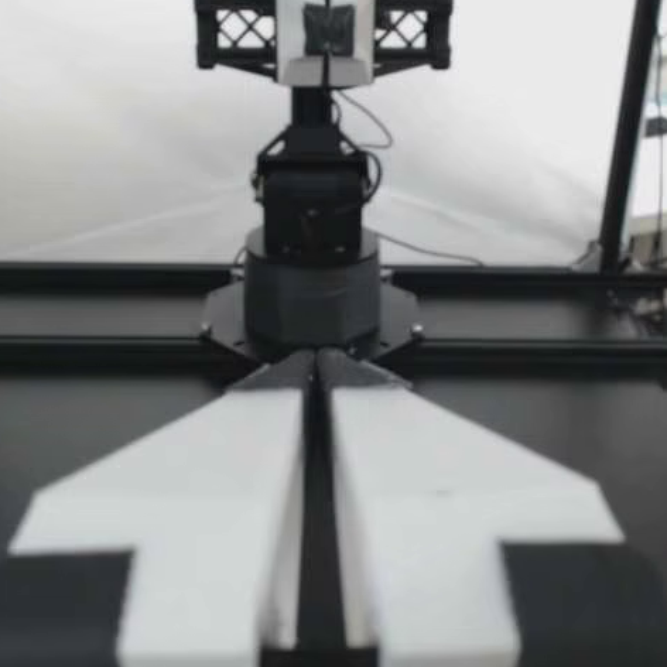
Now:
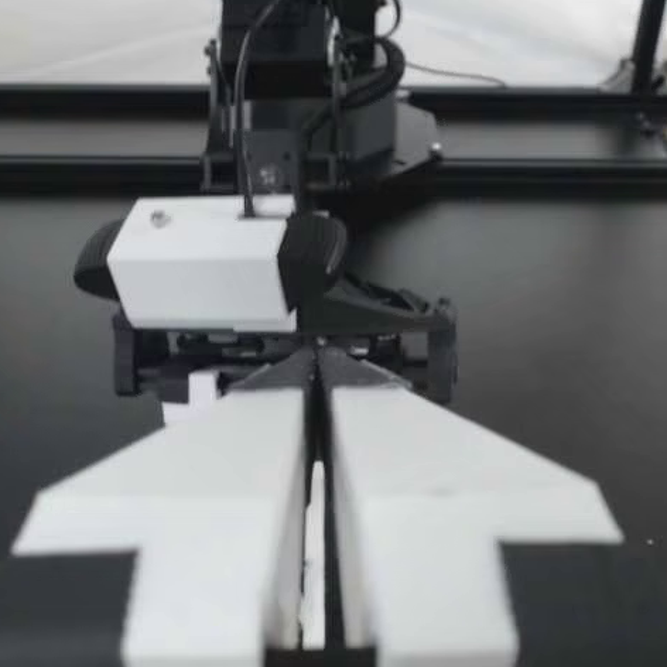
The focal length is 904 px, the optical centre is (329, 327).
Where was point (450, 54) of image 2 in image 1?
[430, 232]
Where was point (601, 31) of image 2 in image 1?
[571, 214]
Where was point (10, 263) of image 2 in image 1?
[12, 445]
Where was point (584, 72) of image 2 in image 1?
[556, 252]
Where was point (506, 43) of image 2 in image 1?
[483, 222]
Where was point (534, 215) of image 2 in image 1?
[512, 395]
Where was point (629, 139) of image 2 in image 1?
[600, 318]
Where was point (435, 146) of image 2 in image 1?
[417, 328]
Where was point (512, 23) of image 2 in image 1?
[488, 204]
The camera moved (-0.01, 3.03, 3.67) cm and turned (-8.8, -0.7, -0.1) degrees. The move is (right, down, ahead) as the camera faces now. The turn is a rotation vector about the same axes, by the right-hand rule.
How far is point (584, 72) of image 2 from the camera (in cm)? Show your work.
In image 1: (556, 252)
Lens distortion: small
Corrected for the turn = (556, 252) rotated by (8.8, 0.7, 0.1) degrees = (574, 109)
Parallax in y = 109 - 72 = 37 px
Pixels from centre = 109 - 327 = -218 px
Depth = (focal length * move down - pixels from centre * move ahead) / parallax = (904 * 3.03 - (-218) * 3.67) / 37 = (2739.12 - (-800.06)) / 37 = 3539.18 / 37 = 95.7 cm
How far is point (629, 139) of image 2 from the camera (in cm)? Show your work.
In image 1: (600, 318)
Lens distortion: small
Corrected for the turn = (600, 318) rotated by (8.8, 0.7, 0.1) degrees = (616, 178)
Parallax in y = 178 - 139 = 39 px
Pixels from centre = 178 - 327 = -149 px
Depth = (focal length * move down - pixels from centre * move ahead) / parallax = (904 * 3.03 - (-149) * 3.67) / 39 = (2739.12 - (-546.83)) / 39 = 3285.95 / 39 = 84.3 cm
